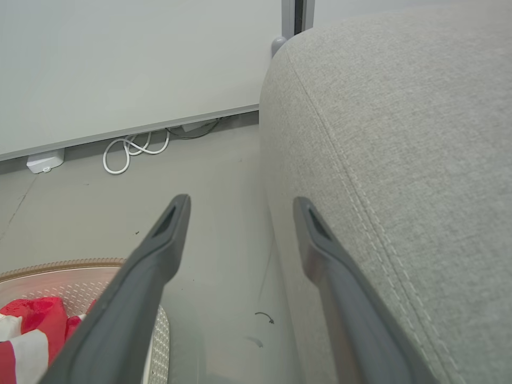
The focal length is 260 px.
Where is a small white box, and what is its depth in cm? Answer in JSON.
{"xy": [44, 161], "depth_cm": 74.5}
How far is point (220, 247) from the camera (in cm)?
52.5
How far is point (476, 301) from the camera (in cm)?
10.7
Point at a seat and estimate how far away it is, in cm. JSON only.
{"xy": [438, 160], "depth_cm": 14.9}
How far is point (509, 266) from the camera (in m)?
0.108
